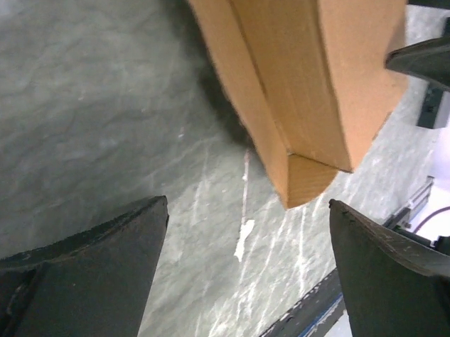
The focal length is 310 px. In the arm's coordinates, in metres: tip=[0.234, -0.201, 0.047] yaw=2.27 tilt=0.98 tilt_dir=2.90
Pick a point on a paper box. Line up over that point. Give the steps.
Paper box: pixel (301, 89)
Where the gripper would land: (198, 183)
Gap right in the image ≈ 0.043 m
Gap up in the image ≈ 0.051 m
Image right, in the arm's axes = (cos(yaw), sin(yaw)) = (cos(2.27), sin(2.27)) = (-0.644, 0.765)
Image up, in the arm's axes = (-sin(yaw), cos(yaw)) = (-0.765, -0.644)
Move = gap right × image right + gap up × image up = 0.043 × (-0.644, 0.765) + 0.051 × (-0.765, -0.644) = (-0.067, 0.000) m
Target = tip + move = (0.234, -0.201) + (-0.067, 0.000) = (0.167, -0.201) m
Length of the move = √((-0.067)² + 0.000²) = 0.067 m
Lined up to begin with (within 0.02 m)? 0.067 ≥ 0.02, so no
